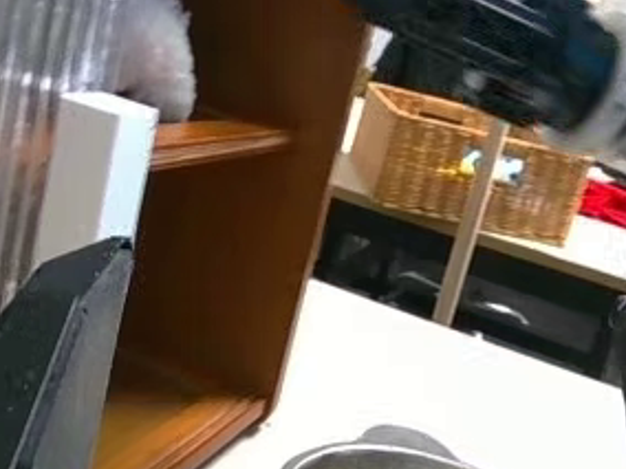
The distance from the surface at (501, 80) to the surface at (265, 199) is sixteen centimetres.
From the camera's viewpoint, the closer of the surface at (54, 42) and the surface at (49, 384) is the surface at (49, 384).
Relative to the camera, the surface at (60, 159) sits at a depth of twenty-six centimetres.
